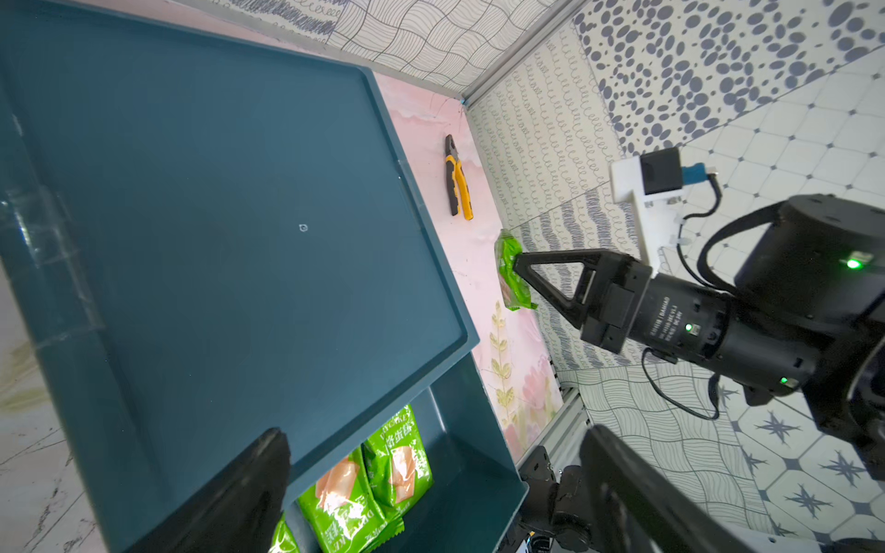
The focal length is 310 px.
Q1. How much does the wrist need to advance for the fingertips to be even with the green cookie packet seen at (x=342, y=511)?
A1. Around 39 millimeters forward.

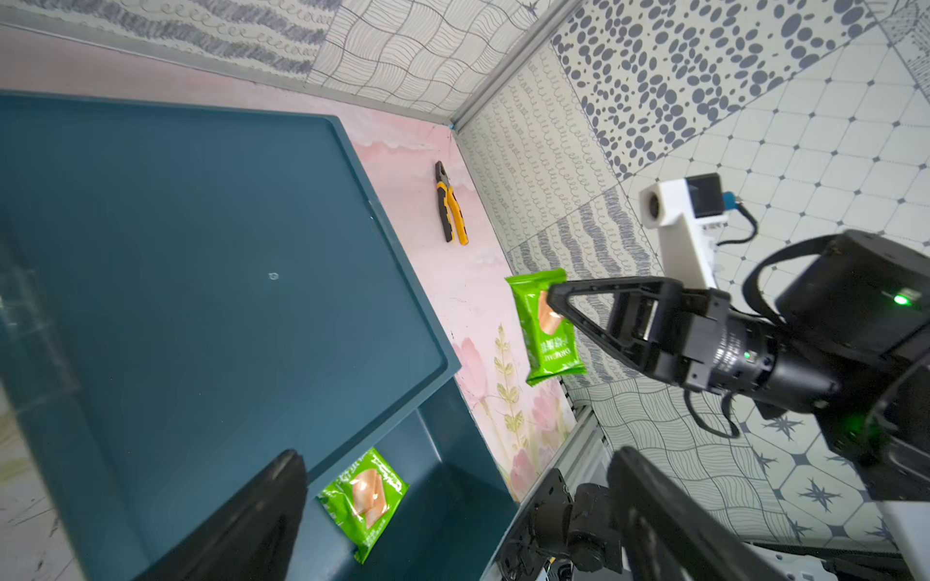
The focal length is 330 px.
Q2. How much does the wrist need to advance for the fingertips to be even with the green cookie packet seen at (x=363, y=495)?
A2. Around 70 millimeters forward.

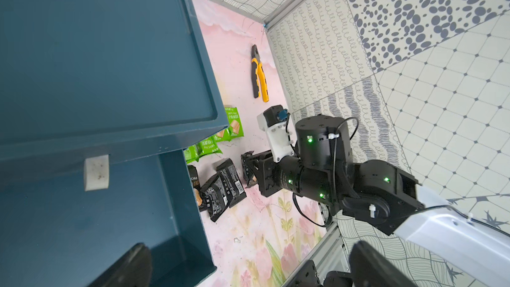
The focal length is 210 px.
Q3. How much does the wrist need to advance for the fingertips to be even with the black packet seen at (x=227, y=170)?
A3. Around 302 millimeters forward.

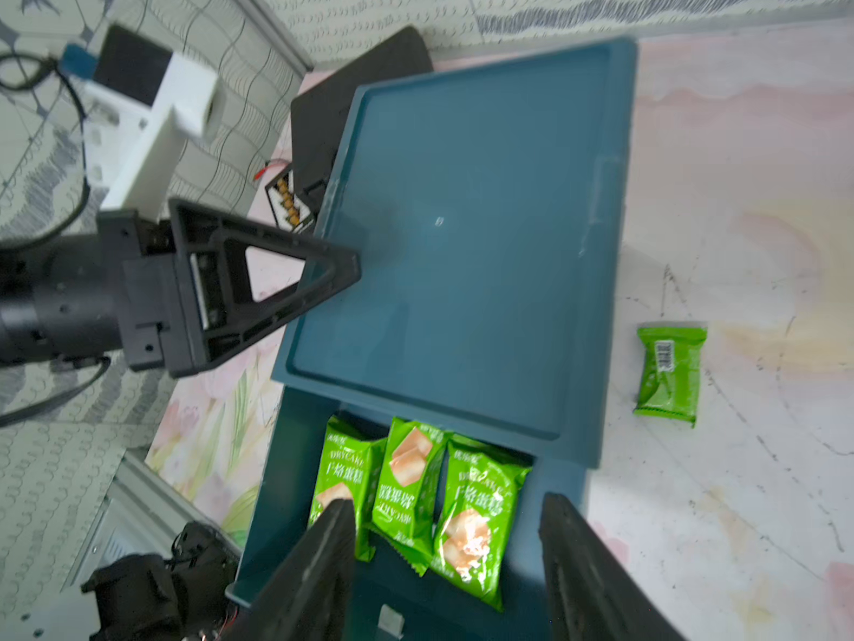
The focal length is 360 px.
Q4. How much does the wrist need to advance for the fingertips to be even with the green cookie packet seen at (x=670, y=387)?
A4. Around 193 millimeters forward.

